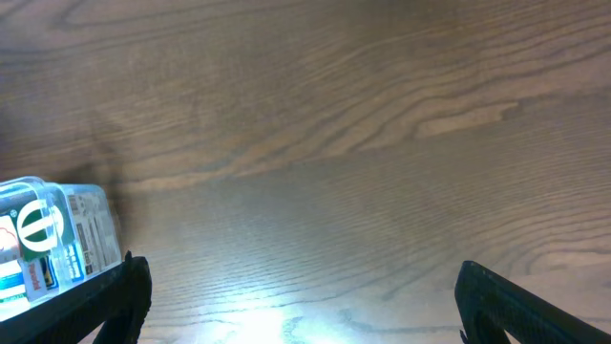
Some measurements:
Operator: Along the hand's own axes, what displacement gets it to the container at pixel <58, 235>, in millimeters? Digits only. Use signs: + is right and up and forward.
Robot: (-246, -115, 179)
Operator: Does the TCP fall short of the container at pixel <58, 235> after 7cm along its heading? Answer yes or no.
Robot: yes
